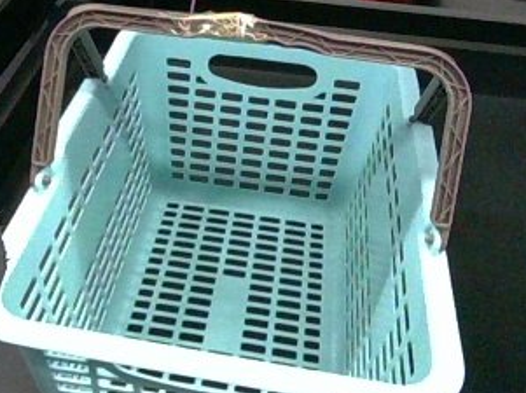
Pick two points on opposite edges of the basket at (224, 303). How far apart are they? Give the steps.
Physical size ≈ 28.6 cm
Opposite edges: (20, 210), (450, 285)
Size in the image = √((450 - 20)² + (285 - 210)²) = 436 px
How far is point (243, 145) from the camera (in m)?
0.737
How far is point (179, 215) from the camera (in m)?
0.751
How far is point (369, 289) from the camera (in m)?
0.567
